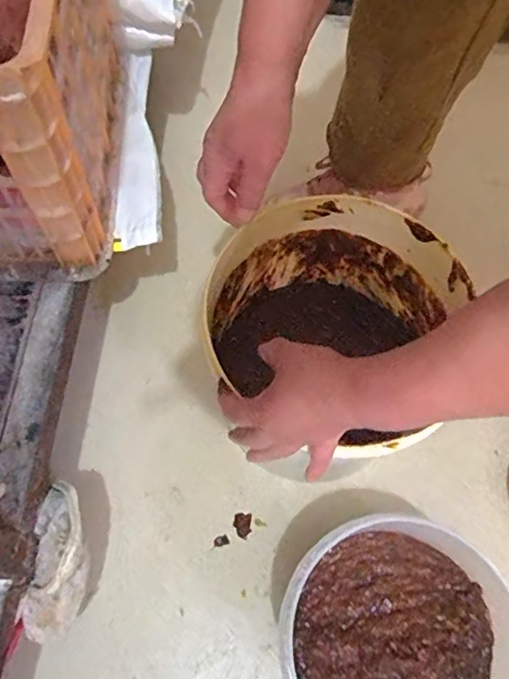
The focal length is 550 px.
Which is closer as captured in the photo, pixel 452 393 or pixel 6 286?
pixel 452 393

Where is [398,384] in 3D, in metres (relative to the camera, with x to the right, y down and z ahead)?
(0.085, 0.027, 0.328)

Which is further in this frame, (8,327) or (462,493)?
(462,493)

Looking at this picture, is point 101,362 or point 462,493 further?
point 101,362

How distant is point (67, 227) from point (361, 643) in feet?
1.53

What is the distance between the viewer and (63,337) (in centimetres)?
58.0

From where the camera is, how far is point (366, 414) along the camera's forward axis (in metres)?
0.34

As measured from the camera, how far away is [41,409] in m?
0.55

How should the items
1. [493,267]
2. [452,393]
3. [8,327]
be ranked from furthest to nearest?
[493,267] > [8,327] > [452,393]

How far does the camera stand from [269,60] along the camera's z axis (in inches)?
14.93

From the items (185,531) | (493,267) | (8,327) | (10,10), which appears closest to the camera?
(10,10)

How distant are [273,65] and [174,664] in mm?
602

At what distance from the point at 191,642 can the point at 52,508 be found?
8.85 inches

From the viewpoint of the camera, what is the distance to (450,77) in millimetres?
597

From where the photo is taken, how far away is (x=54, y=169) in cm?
45.2

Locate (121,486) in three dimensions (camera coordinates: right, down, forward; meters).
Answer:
(-0.166, 0.183, 0.687)

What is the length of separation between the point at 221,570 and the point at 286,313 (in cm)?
31.9

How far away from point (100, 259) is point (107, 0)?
0.991 ft

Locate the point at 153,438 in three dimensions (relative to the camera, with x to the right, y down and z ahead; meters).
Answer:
(-0.130, 0.128, 0.713)

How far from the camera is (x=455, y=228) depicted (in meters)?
1.09

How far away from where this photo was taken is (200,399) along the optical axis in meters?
0.73

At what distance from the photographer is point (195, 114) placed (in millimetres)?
922

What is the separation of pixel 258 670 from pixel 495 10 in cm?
73.7
